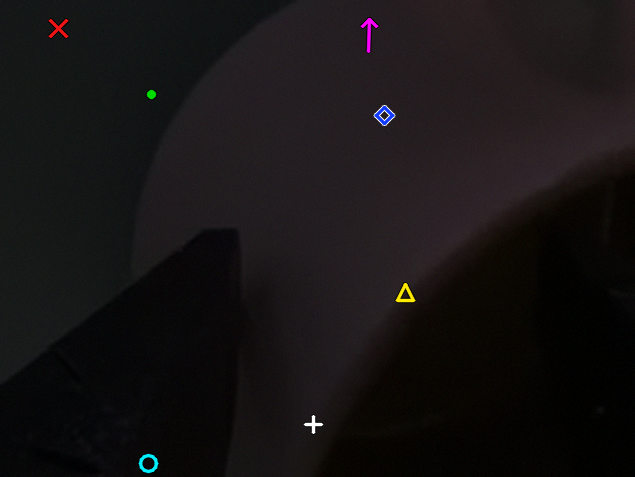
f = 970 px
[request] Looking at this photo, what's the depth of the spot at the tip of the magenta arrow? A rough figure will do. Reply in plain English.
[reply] 133 mm from the camera.
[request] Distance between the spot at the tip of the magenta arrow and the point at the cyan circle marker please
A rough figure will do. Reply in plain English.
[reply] Close to 82 mm.
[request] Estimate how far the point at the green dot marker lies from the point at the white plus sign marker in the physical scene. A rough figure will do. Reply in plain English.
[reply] The distance is about 94 mm.
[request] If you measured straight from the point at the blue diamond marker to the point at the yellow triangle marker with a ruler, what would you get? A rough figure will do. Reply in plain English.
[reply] I get 29 mm.
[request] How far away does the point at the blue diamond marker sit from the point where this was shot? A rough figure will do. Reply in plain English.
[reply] Approximately 110 mm.
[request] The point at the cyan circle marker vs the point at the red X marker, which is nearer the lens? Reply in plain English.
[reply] The point at the cyan circle marker, it seems.
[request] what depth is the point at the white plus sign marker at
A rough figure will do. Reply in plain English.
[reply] 91 mm.
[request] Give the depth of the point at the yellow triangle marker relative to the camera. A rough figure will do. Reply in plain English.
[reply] It's roughly 89 mm from the lens.
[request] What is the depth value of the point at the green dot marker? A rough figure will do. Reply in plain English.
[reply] 170 mm.
